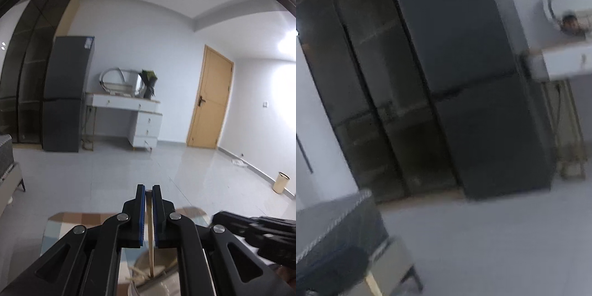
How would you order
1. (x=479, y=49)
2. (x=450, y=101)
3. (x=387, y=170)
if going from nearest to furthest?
(x=479, y=49) → (x=450, y=101) → (x=387, y=170)

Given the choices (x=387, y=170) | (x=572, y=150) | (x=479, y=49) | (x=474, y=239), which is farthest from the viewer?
(x=387, y=170)

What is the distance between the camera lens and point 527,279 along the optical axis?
1090 mm

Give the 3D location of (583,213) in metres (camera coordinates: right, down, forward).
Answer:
(0.614, 0.270, 1.392)

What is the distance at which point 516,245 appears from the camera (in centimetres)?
133.7

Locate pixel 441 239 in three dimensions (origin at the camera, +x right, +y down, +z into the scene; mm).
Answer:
(-17, 445, 1610)

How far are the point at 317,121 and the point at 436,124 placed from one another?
0.95m

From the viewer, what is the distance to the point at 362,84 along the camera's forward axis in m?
2.09

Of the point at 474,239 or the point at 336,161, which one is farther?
the point at 336,161

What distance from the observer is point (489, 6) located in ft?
5.08

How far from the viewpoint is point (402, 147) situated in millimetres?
2128

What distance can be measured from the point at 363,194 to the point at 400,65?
100.1cm

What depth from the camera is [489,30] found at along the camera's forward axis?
5.201 feet

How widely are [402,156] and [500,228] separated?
87.8 centimetres

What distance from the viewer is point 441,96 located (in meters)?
1.79

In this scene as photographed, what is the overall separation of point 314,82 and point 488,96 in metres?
1.25

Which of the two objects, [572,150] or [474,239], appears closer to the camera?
[474,239]

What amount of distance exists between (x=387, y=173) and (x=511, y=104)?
3.251 ft

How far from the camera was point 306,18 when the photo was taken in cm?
208.9

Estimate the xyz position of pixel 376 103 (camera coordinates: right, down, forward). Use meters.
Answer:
(-0.417, -0.285, 2.090)

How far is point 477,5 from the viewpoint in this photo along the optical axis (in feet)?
5.13

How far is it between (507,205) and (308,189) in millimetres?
1679

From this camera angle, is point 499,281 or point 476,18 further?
point 476,18
